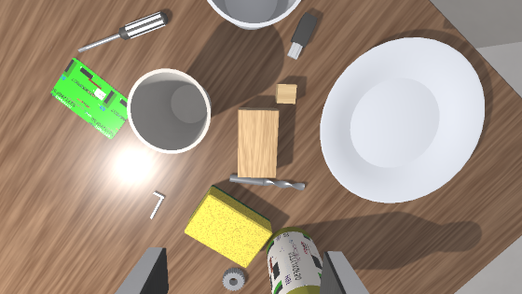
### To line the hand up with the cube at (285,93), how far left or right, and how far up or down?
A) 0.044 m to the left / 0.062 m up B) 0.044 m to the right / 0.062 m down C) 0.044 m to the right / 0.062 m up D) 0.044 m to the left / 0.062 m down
C

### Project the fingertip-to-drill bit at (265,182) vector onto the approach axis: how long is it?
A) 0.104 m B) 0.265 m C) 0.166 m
B

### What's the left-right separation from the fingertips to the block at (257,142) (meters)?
0.012 m to the right

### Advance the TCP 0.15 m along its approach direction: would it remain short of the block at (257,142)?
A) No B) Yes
B

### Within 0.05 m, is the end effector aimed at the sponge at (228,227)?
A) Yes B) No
B

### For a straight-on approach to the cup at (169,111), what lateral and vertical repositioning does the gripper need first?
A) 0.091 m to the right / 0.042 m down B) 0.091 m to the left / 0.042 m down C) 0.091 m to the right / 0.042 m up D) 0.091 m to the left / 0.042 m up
D

